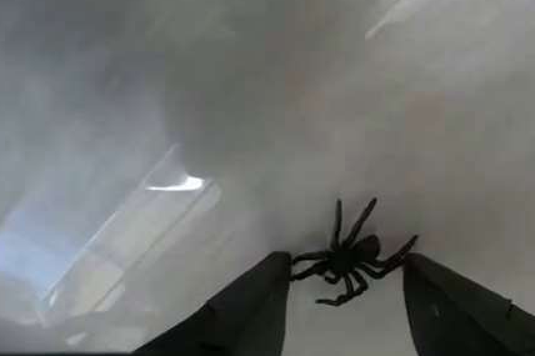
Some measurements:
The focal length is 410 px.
gap between jaw tips and the black spider, in centimetres? Roughly is fine. Leave out the unit. -> 1
